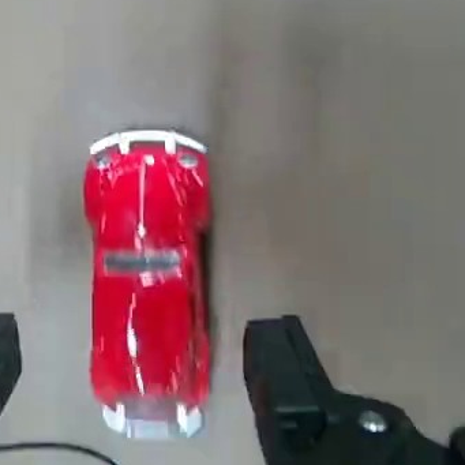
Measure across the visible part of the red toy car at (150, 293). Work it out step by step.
Real span ~ 12.0 cm
Edge pixels: (144, 128), (157, 437)
Span in pixels = sqrt((157 - 144)**2 + (437 - 128)**2) = 309 px
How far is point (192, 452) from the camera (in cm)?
21.6
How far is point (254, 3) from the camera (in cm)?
19.8
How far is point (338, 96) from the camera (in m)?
0.199
